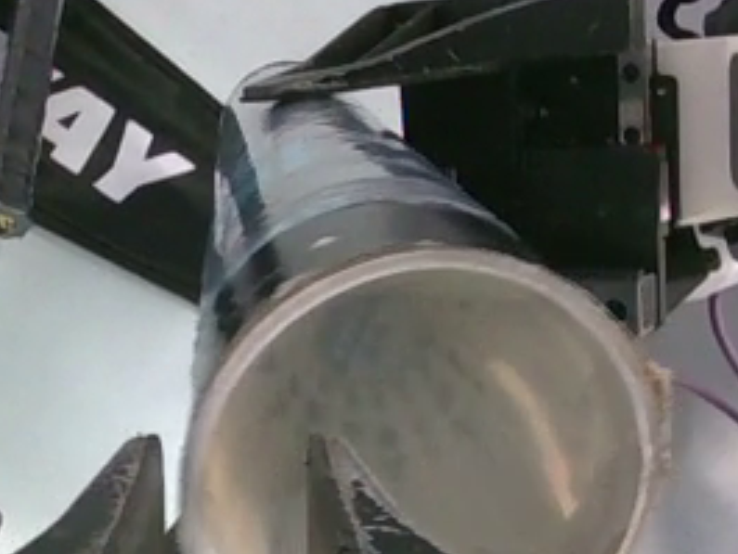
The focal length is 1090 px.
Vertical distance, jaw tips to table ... 34.3 cm
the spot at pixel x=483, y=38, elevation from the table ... 26.2 cm
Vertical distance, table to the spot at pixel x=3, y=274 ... 0.0 cm
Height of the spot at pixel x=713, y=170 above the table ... 28.6 cm
